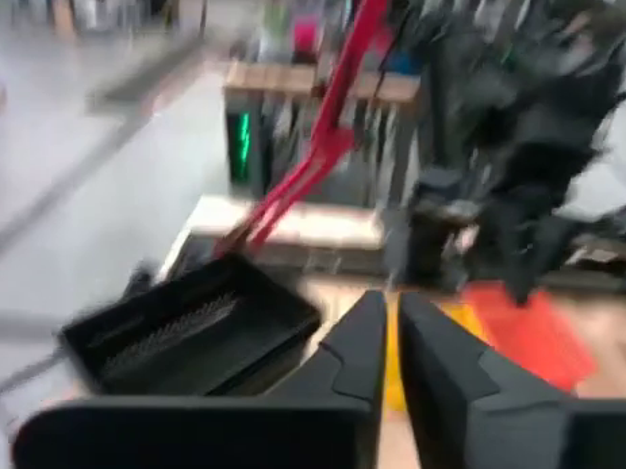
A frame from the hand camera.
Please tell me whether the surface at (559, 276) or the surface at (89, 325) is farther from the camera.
The surface at (559, 276).
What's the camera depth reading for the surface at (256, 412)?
3.5 centimetres.
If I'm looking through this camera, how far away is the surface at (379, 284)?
68.0 centimetres.
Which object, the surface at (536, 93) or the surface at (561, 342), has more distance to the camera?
The surface at (561, 342).
